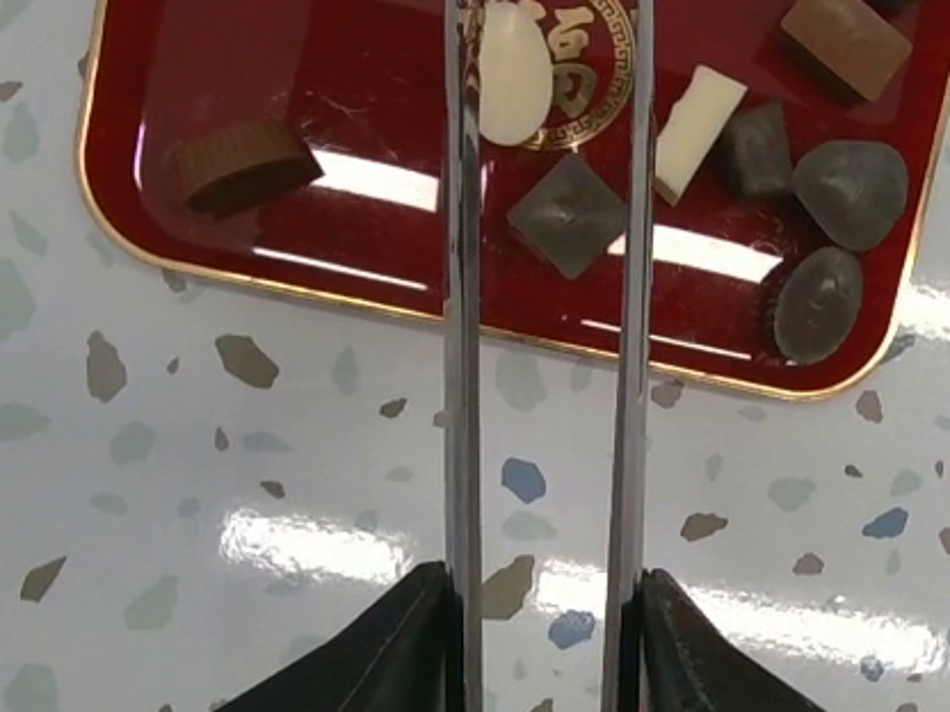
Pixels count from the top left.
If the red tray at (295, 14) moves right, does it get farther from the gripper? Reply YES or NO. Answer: NO
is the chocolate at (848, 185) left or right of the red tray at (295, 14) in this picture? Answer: right
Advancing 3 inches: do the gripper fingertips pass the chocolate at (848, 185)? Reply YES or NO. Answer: NO
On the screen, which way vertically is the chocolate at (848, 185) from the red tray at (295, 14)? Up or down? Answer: down
